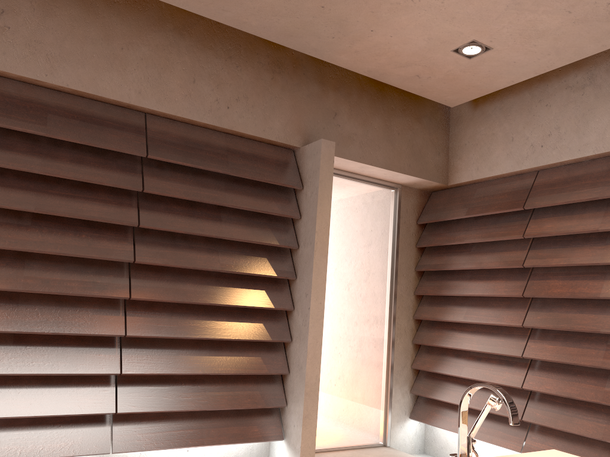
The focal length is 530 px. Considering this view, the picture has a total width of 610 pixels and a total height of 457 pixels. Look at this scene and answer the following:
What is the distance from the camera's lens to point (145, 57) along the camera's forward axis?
295 centimetres

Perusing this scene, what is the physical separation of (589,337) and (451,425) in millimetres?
1174

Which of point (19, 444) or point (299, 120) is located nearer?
point (19, 444)

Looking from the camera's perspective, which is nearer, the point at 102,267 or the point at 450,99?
the point at 102,267

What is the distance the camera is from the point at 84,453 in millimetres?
2532

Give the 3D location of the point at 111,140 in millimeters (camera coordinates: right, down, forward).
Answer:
(-1007, -458, 2753)

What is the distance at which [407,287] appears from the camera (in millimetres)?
4155

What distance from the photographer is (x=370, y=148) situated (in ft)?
12.3

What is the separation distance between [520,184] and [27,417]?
321 cm

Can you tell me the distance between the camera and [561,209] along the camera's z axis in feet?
10.9

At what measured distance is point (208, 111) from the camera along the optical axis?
3.12 m

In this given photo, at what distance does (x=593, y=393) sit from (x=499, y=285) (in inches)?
34.5

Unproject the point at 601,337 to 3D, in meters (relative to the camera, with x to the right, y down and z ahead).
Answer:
(1.68, 0.61, 2.99)

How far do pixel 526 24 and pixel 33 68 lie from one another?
2516 mm

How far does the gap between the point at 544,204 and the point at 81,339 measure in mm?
2795

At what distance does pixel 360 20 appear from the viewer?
281 cm

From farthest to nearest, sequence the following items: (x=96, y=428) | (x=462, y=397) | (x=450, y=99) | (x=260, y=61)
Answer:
1. (x=450, y=99)
2. (x=260, y=61)
3. (x=96, y=428)
4. (x=462, y=397)

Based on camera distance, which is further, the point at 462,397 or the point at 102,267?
the point at 102,267

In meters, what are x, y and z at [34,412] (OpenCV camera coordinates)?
(-1.25, 0.85, 2.44)

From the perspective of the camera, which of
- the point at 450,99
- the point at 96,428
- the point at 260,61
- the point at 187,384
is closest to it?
the point at 96,428

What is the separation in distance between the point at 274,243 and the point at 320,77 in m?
1.22

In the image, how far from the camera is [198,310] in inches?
117

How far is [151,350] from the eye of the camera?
2799mm
